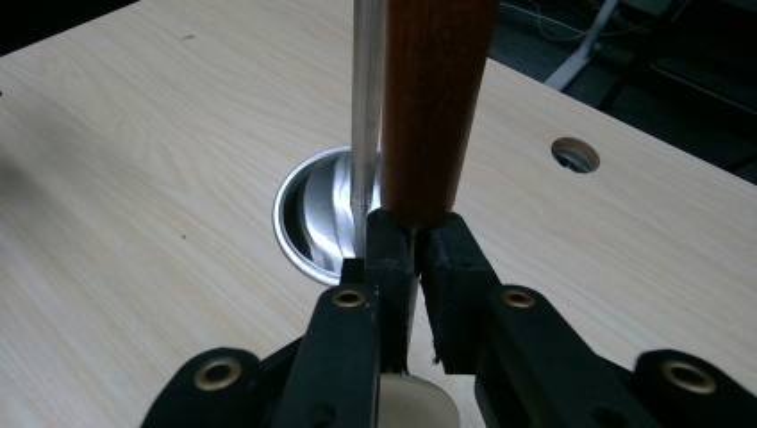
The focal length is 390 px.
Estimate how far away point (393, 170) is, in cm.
8.9
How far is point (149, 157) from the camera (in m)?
0.356
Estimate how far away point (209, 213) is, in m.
0.327
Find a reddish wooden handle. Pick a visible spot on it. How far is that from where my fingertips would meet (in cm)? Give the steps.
Where the fingertips would meet: pixel (408, 236), depth ≈ 11.2 cm
Reddish wooden handle: pixel (438, 29), depth ≈ 6.6 cm
Ahead = object depth − fingertip depth = 6.6 − 11.2 = -4.6 cm
Right of the fingertips ≈ 0.2 cm
Down from the fingertips ≈ -3.8 cm
Distance = √(ahead² + right² + down²) = √((-4.6)² + 0.2² + (-3.8)²) = 6.0 cm
